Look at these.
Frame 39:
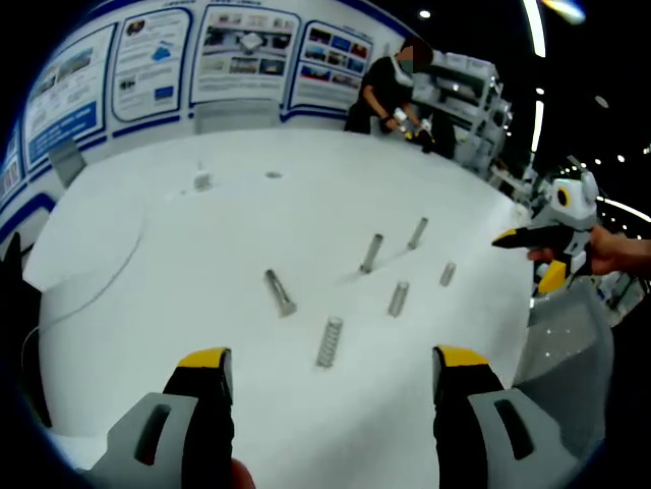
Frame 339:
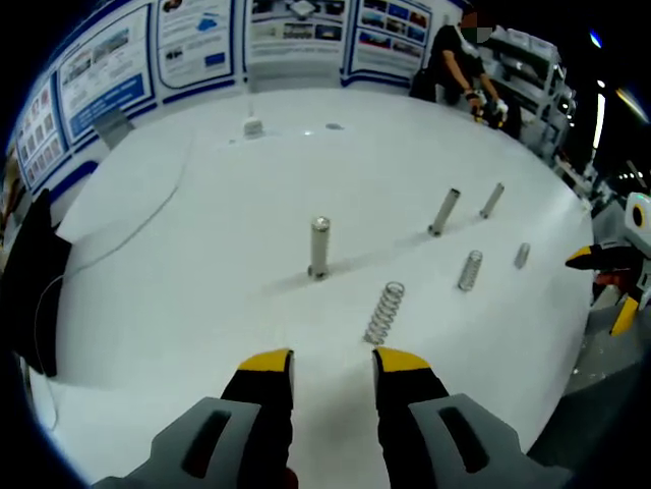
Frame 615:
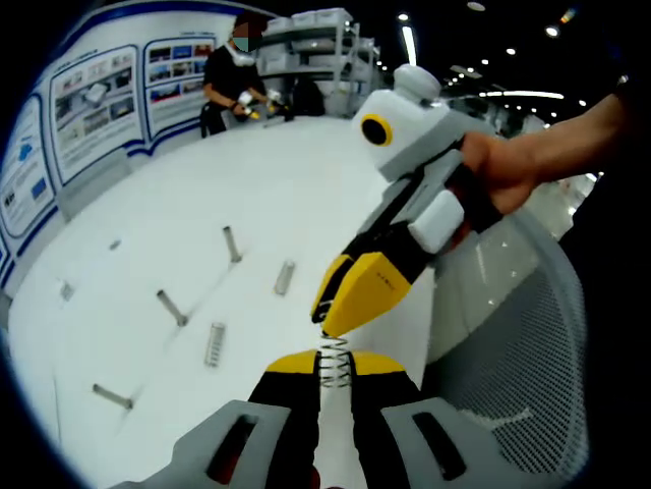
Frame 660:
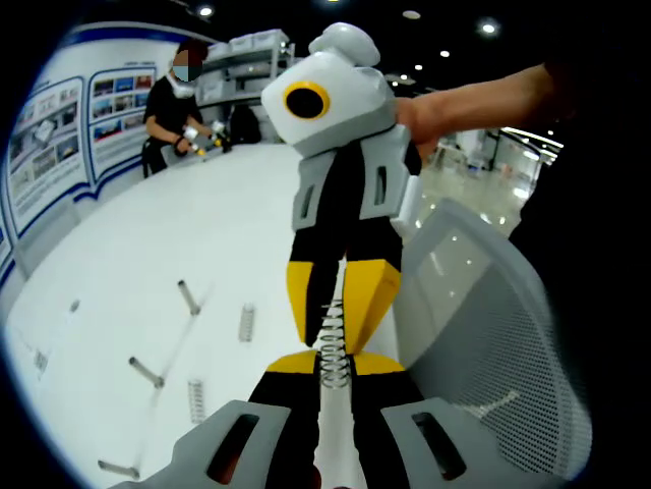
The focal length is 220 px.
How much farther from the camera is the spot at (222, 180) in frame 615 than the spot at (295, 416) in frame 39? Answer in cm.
36.7 cm.

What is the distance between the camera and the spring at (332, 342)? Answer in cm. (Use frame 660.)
11.0 cm.

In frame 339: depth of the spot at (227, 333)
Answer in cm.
13.7 cm.

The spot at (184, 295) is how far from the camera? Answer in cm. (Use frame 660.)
22.9 cm.

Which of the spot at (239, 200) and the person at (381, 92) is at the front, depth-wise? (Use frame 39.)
The spot at (239, 200).

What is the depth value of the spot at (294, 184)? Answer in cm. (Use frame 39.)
44.5 cm.

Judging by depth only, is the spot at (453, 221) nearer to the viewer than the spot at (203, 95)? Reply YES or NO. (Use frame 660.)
YES.

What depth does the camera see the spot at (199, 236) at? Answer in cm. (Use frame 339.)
19.1 cm.

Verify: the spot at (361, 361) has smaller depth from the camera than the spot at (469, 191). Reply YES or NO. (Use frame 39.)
YES.

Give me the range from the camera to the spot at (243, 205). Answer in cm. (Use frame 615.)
41.1 cm.

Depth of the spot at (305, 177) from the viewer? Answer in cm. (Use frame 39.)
49.0 cm.

